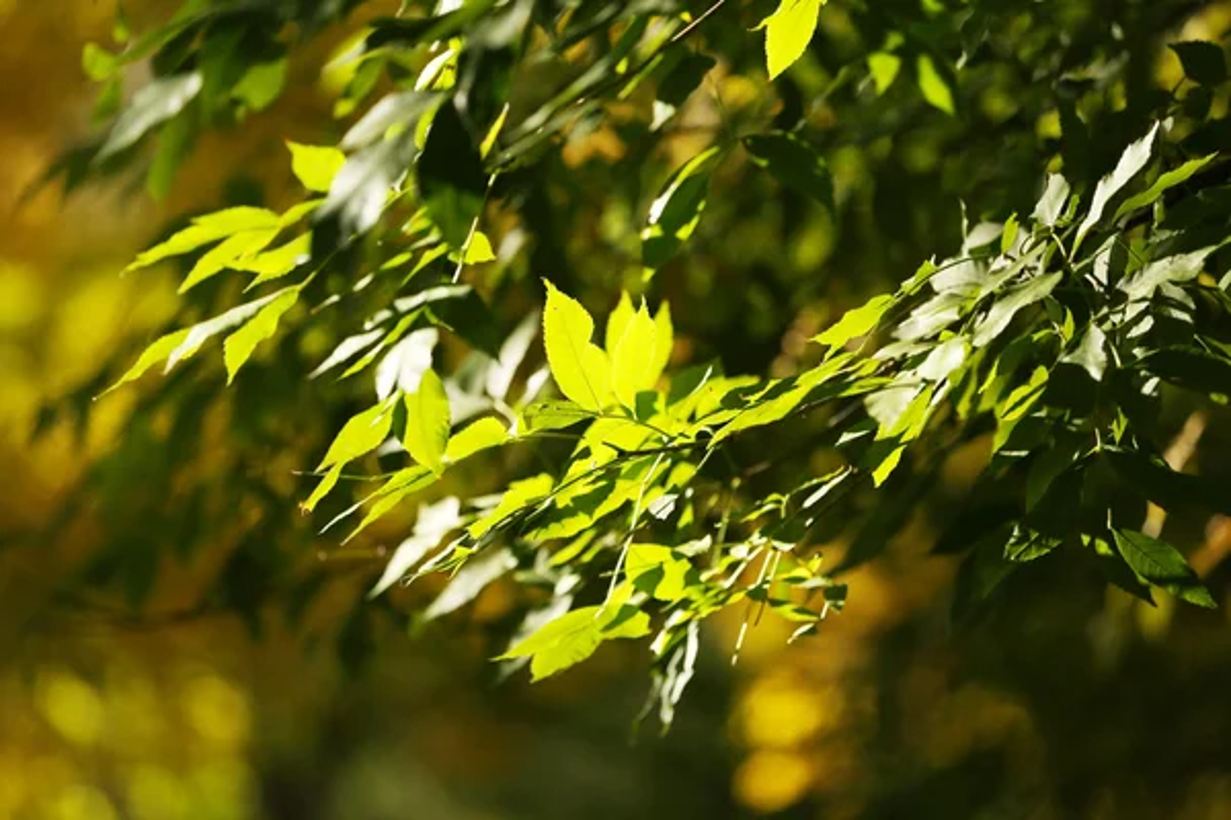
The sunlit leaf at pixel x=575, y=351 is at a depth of 94 centimetres.
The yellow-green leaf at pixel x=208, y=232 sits 104 centimetres from the camera.
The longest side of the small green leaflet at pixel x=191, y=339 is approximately 9 centimetres.
